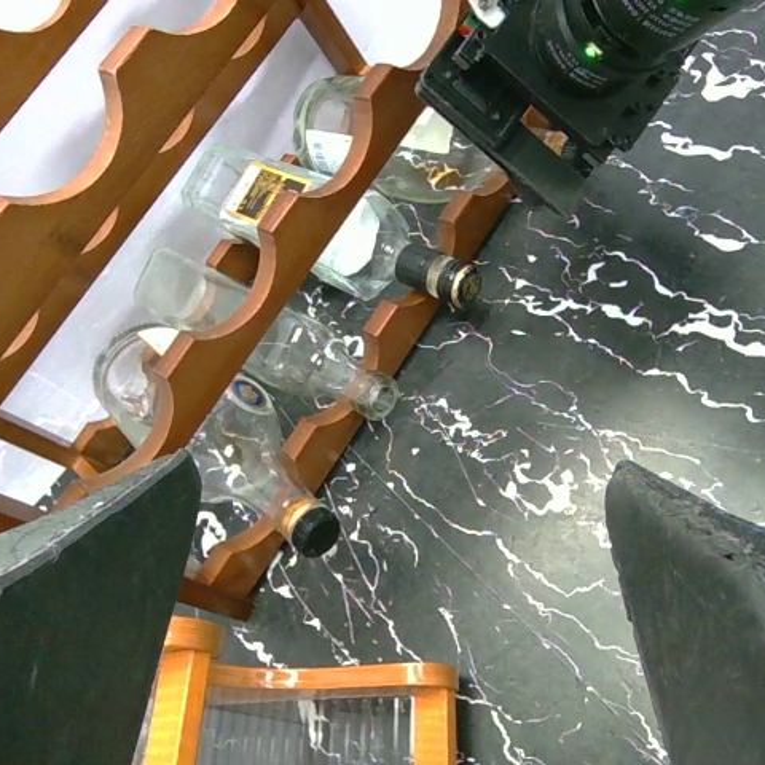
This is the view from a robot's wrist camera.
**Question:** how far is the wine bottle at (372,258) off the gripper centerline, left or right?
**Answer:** 2.3 cm left, approximately.

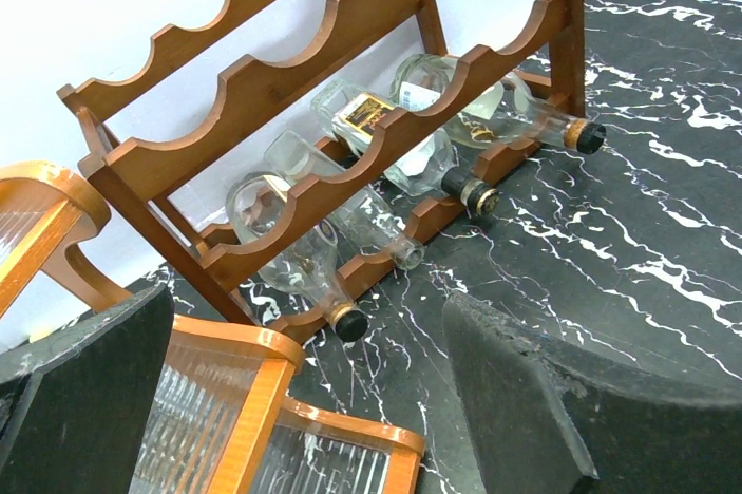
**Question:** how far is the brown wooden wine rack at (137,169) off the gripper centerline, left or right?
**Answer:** 10.7 cm left, approximately.

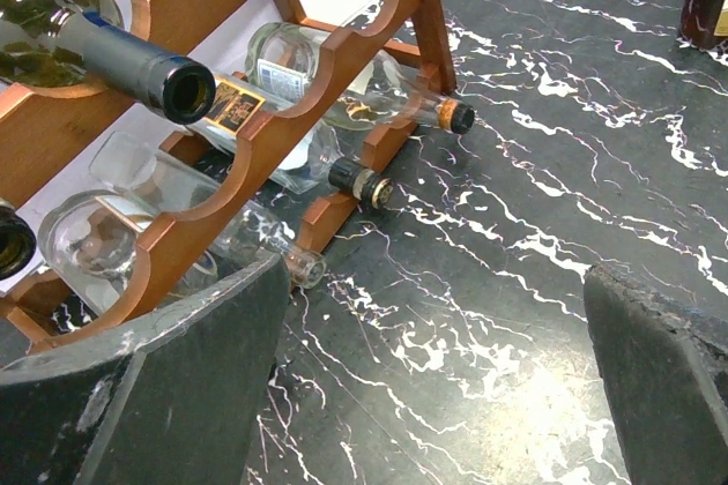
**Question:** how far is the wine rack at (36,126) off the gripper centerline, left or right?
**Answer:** 18.4 cm left, approximately.

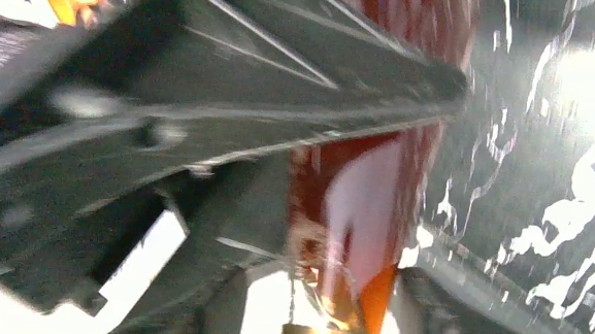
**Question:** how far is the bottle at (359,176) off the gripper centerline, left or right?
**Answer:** 1.2 cm right, approximately.

